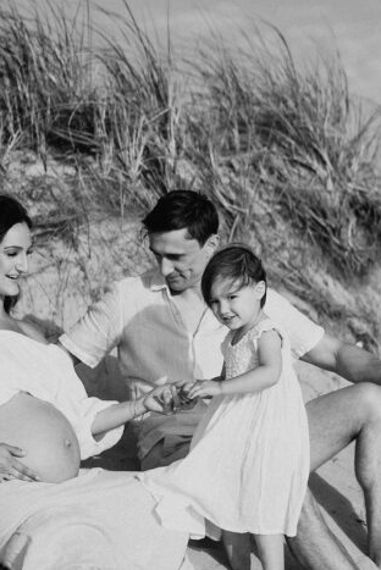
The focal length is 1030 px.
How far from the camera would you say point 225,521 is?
3820 mm

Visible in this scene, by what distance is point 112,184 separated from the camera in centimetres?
612

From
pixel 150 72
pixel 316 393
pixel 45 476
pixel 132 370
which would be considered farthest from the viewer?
pixel 150 72

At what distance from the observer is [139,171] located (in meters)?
6.22

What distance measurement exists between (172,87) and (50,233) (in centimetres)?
149

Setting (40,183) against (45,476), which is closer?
(45,476)

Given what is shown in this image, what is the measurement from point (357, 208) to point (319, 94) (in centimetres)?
87

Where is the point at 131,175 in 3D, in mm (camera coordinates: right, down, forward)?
(-355, -659, 6149)

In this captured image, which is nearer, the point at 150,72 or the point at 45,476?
the point at 45,476

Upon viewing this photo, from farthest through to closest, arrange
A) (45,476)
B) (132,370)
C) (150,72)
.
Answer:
(150,72) → (132,370) → (45,476)

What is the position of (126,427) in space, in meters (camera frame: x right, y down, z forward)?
(-0.30, 0.67, 4.92)

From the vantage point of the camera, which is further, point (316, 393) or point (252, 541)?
point (316, 393)

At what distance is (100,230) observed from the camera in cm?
594

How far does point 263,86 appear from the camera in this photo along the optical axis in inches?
277

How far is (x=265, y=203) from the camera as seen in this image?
21.4 feet

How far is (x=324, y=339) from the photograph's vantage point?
4549mm

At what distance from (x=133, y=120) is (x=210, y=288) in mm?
2944

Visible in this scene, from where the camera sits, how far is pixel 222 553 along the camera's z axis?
13.7 ft

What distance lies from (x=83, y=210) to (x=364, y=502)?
2361 millimetres

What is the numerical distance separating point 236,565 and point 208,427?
543 mm

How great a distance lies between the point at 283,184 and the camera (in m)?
6.55

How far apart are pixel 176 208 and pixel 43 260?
1621mm

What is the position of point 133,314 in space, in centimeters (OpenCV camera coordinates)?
(-25, 13, 452)
